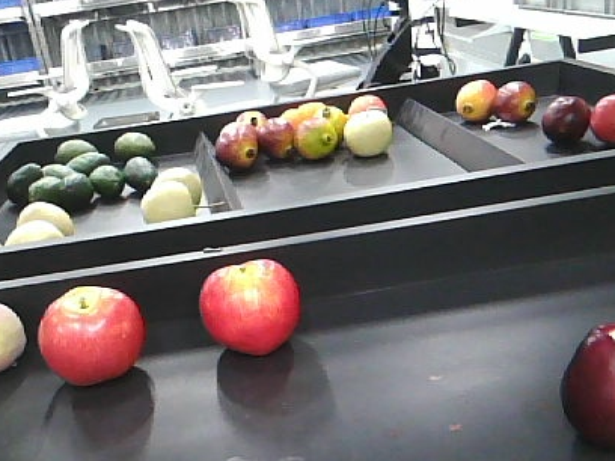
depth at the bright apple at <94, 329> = 69.5 cm
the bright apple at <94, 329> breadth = 10.0 cm
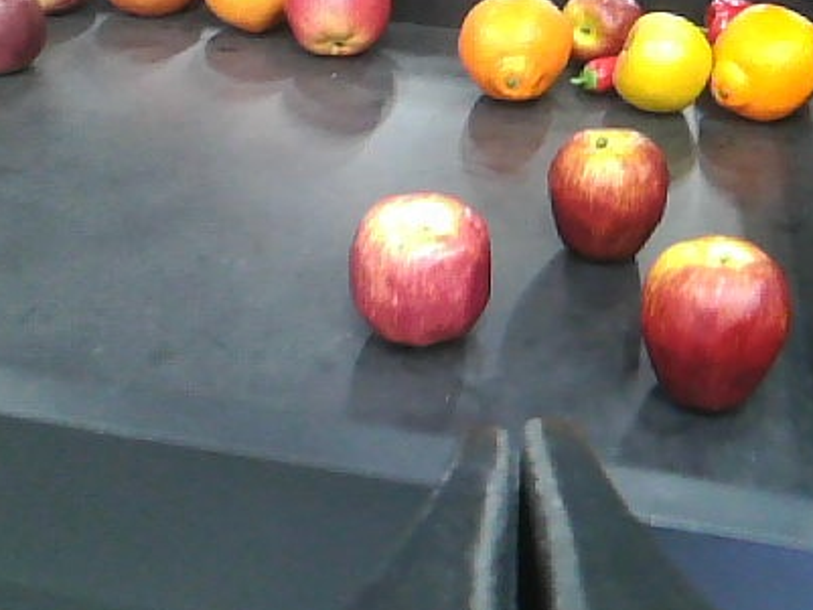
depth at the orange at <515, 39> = 82.4 cm
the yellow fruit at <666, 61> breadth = 7.4 cm
